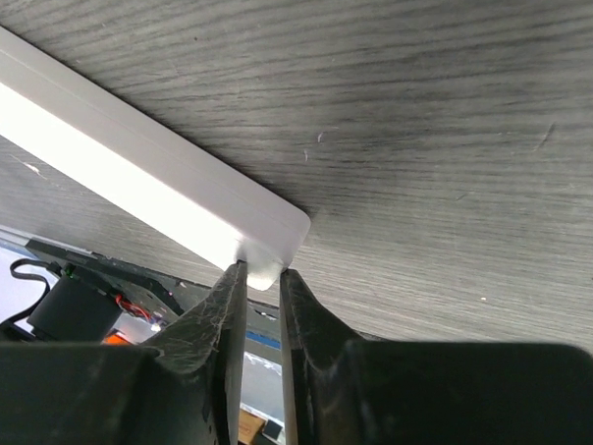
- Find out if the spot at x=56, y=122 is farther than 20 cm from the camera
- No.
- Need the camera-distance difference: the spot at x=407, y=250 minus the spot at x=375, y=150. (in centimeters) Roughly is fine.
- ~3 cm.
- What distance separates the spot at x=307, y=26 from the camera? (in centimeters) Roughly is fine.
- ~9 cm.
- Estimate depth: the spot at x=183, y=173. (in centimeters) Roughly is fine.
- ~13 cm.
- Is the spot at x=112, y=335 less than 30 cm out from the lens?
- No.
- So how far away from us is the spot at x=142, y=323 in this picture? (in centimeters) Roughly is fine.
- ~47 cm.
